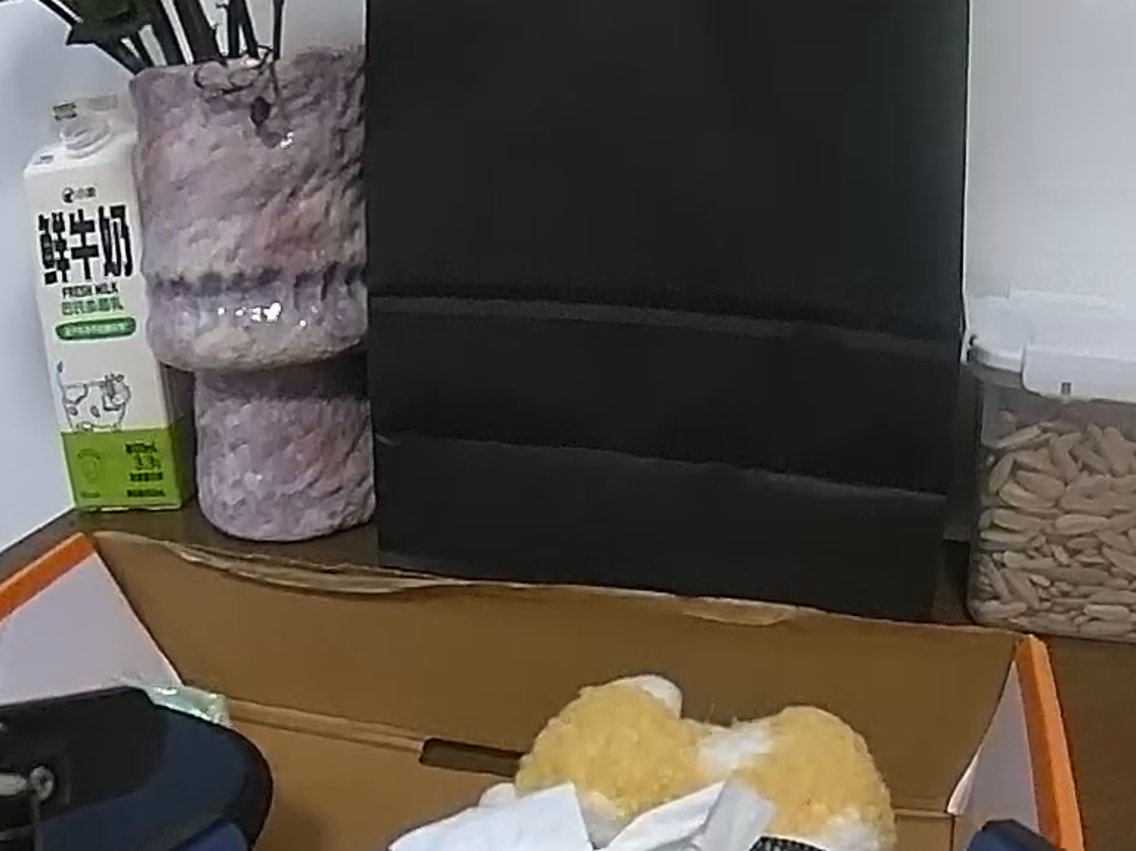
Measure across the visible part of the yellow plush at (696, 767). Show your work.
Actual size ~ 9.7 cm
Endpoints: (533, 744), (889, 795)
Size in pixels = sqrt((889 - 533)**2 + (795 - 744)**2) = 360 px
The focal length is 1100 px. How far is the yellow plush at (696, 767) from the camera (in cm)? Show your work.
Depth = focal length * actual size / size in pixels = 1100 * 9.7 / 360 = 29.6 cm
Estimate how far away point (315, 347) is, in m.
0.489
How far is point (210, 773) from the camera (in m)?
0.263
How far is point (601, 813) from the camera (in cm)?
26.1
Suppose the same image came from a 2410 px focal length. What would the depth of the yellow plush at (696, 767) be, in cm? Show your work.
Depth = focal length * actual size / size in pixels = 2410 * 9.7 / 360 = 64.9 cm
